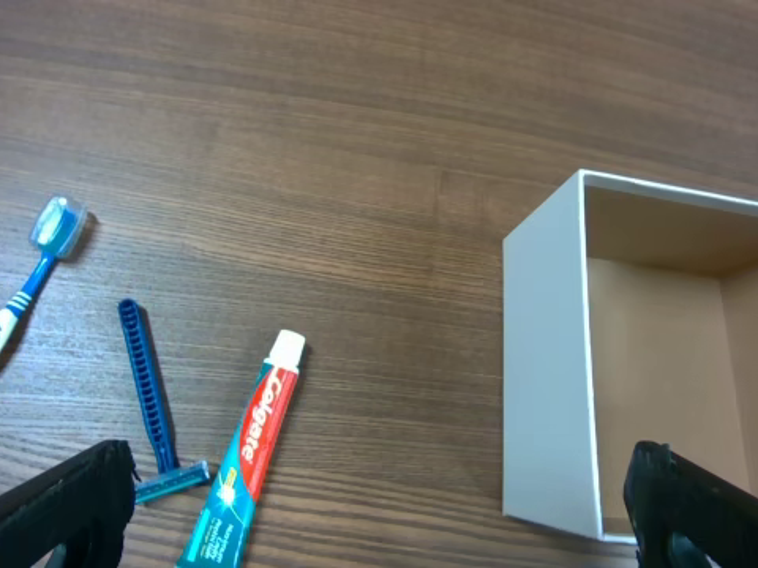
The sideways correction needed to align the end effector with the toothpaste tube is 3 inches left.
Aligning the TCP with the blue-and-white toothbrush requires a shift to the left.
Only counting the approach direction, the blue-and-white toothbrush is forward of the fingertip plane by 8 inches.
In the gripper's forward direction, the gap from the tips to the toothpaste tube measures 4 inches.
